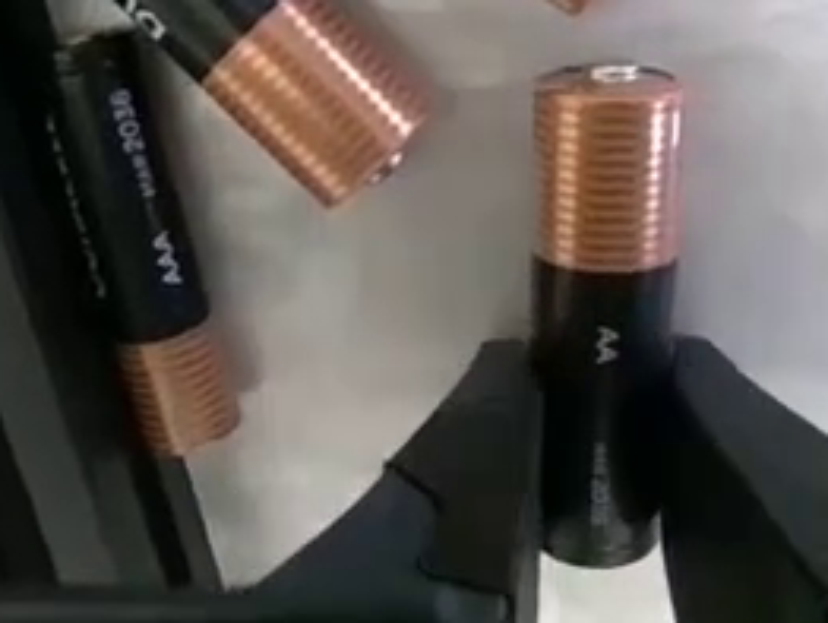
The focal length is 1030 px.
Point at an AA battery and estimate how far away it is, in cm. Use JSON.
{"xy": [602, 283], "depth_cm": 9.0}
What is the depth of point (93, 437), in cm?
9.4
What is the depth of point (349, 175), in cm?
8.8
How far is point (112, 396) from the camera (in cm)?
9.7
